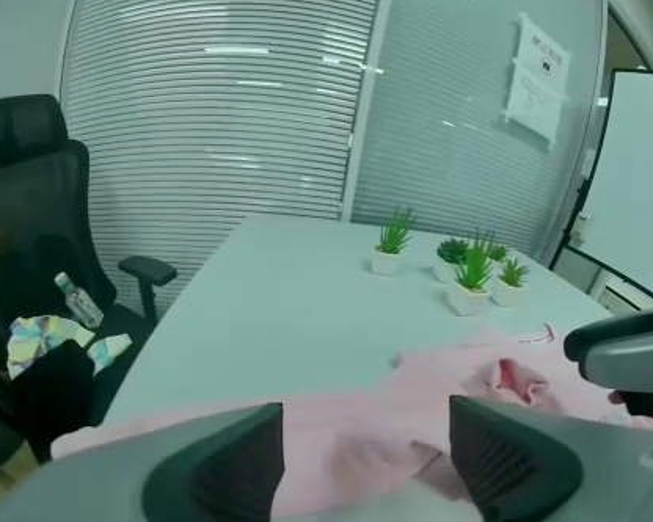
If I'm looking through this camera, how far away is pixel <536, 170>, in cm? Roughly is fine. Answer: 78 cm.
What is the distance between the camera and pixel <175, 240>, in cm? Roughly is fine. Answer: 80 cm.
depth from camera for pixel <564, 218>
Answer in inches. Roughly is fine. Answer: 33 in.
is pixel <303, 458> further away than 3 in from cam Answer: Yes.
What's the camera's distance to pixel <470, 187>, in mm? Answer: 807 mm.
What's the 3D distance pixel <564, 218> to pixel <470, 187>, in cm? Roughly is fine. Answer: 62 cm.
